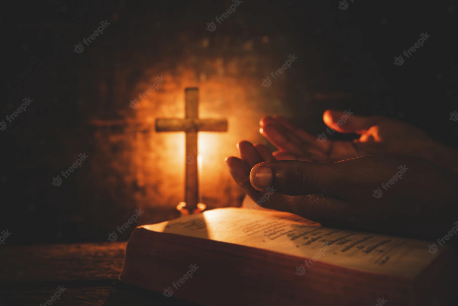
Which one is closer to the lens, the book page at pixel <307, 240> or the wooden cross, in this image?
In the depth comparison of the book page at pixel <307, 240> and the wooden cross, the closer one is the book page.

What's the distance from my viewpoint to the cross vertical beam at pixel <191, 150>?
The camera sees the cross vertical beam at pixel <191, 150> at a depth of 520 millimeters.

I'm checking: the cross horizontal beam at pixel <191, 125> further than 300 millimeters from the camera? Answer yes or no.
yes

